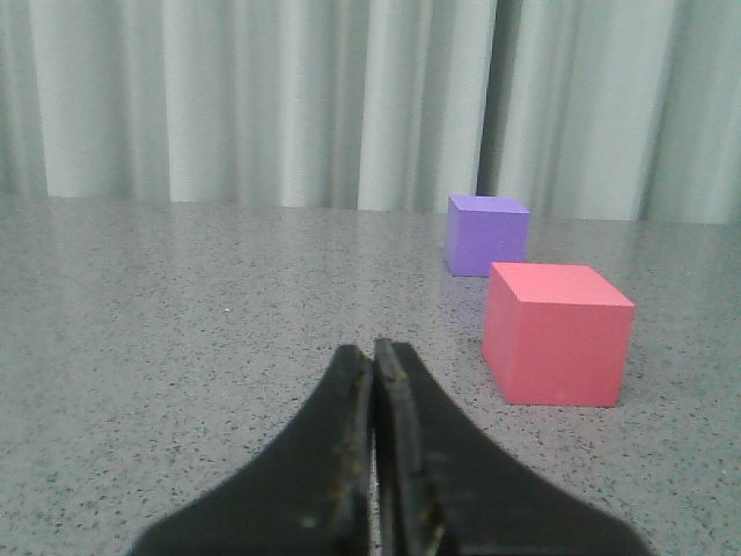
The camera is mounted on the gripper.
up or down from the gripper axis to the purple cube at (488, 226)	Down
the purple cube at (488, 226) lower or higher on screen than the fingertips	Higher
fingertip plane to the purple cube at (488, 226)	35.8 cm
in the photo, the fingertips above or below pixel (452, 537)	Above
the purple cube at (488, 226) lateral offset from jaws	Right 10.3 cm
